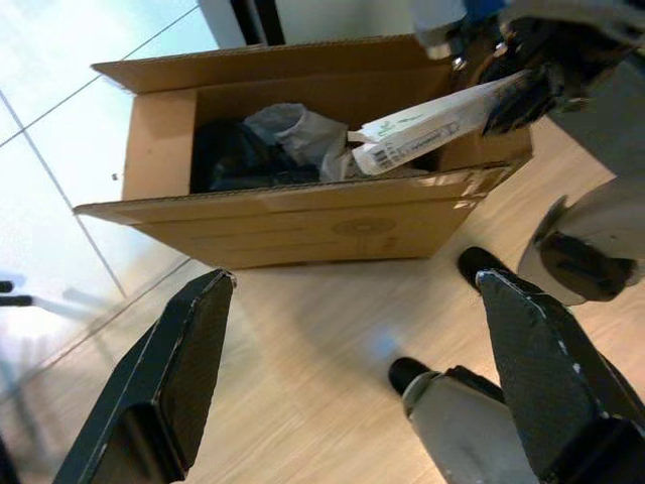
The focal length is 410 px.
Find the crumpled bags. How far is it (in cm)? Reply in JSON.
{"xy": [291, 137], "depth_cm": 56.7}
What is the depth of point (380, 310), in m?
0.735
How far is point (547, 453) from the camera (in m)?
0.076
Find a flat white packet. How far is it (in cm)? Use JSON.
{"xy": [427, 133], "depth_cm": 28.7}
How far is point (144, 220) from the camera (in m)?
0.451
